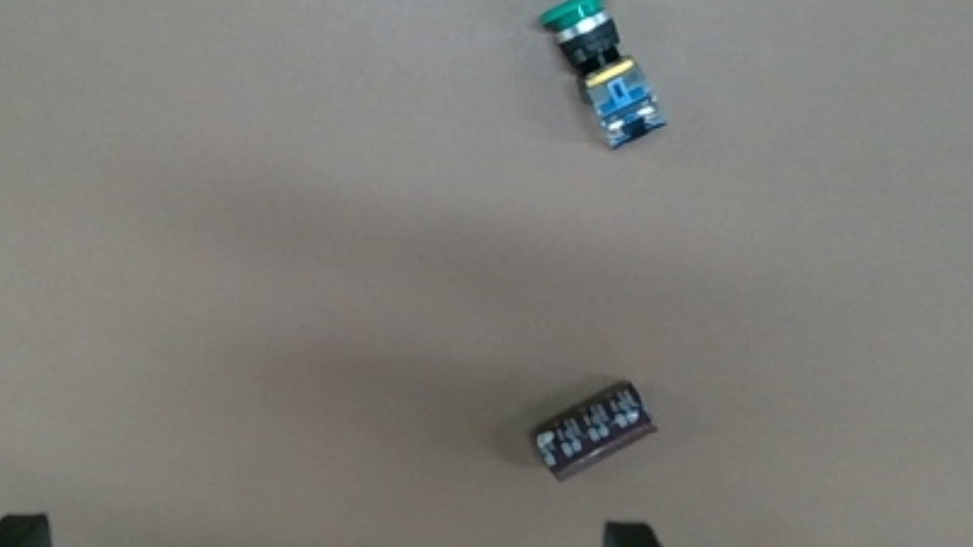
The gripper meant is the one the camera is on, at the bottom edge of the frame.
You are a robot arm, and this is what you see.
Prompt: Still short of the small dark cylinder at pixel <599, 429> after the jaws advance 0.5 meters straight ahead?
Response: nope

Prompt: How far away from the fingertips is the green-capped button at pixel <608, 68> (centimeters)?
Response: About 34.5 centimeters straight-line.

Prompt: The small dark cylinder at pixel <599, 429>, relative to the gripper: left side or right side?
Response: My answer: right.

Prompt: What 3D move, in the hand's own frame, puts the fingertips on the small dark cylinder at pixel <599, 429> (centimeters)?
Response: It's 12.2 centimeters to the right, 10.0 centimeters down and 32.9 centimeters forward.

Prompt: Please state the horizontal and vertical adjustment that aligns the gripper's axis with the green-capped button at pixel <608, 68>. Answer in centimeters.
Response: Aligning the claw with the green-capped button at pixel <608, 68> in the end effector's frame takes 11.8 centimeters to the right and 9.1 centimeters up.

